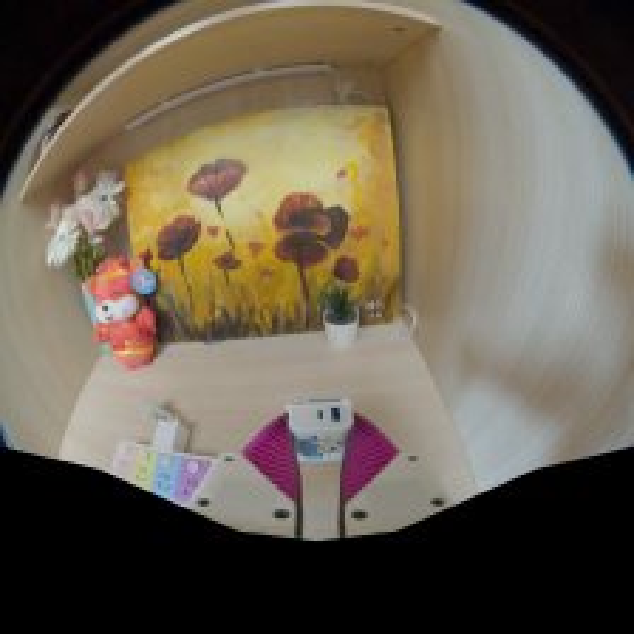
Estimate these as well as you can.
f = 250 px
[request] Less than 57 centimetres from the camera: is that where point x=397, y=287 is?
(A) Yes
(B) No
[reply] A
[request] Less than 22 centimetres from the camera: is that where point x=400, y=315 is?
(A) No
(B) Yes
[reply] A
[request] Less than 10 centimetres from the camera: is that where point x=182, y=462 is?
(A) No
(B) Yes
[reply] A
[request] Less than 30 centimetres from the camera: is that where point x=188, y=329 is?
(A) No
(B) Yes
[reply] A
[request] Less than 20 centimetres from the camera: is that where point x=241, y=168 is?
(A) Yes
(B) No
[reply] B
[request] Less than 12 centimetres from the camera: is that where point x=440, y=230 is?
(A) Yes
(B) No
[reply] B
